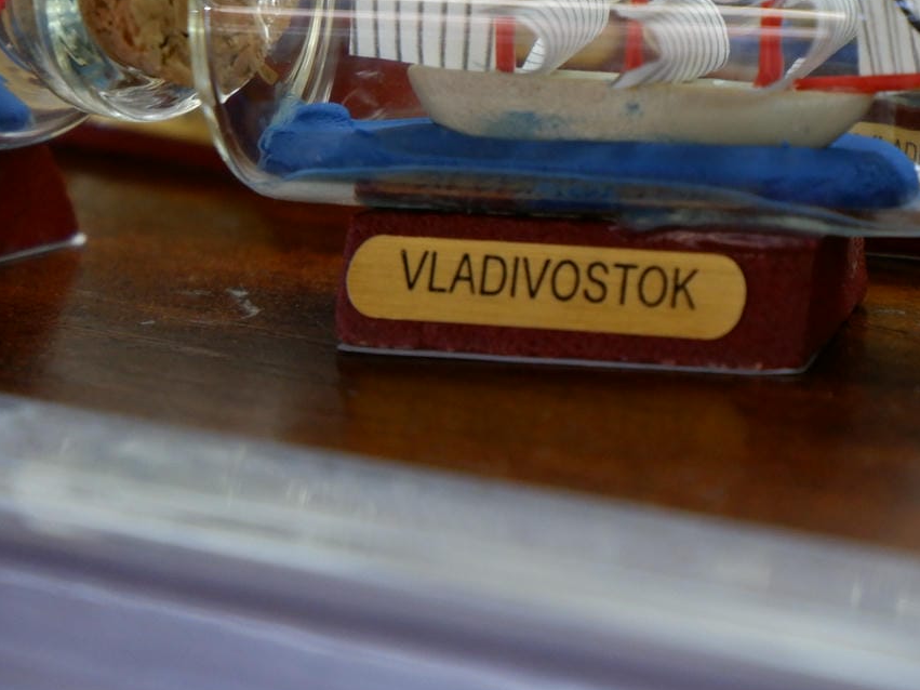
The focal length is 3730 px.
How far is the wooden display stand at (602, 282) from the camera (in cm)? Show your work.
Endpoints: (341, 275), (856, 308)
Actual size ≈ 5.5 cm
Apparent size = √((856 - 341)² + (308 - 275)²) = 516 px
Depth = focal length · actual size / apparent size = 3730 · 5.5 / 516 = 39.8 cm
